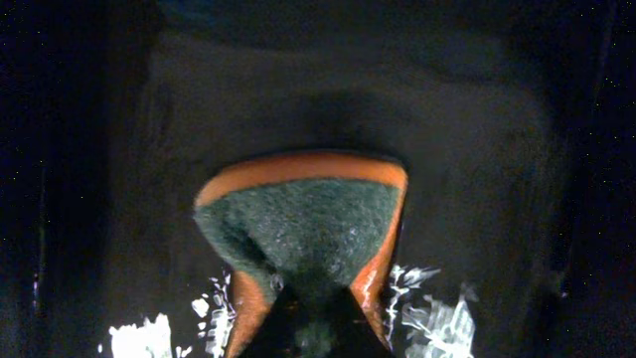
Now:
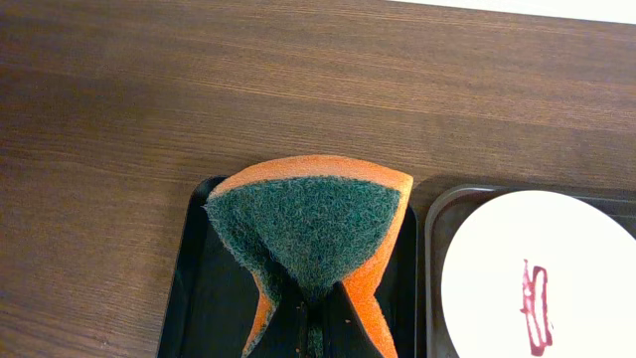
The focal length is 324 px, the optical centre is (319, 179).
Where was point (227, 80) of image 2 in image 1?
out of view
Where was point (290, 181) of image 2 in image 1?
moved
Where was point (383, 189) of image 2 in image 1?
moved
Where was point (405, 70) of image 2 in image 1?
out of view
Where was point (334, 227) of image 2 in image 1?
moved
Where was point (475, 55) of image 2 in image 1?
out of view
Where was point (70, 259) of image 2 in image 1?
out of view
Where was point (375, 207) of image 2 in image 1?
moved
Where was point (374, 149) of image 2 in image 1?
out of view
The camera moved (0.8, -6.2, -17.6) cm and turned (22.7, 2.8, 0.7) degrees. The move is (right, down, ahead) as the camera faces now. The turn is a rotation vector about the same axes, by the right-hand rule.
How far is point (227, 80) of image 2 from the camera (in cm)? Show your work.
Same point in image 1: out of view, so can't triangulate
Estimated depth ~ 35.3 cm
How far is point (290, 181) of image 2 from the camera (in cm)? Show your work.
Same point in image 1: it moved, so can't triangulate
Estimated depth ~ 8.1 cm
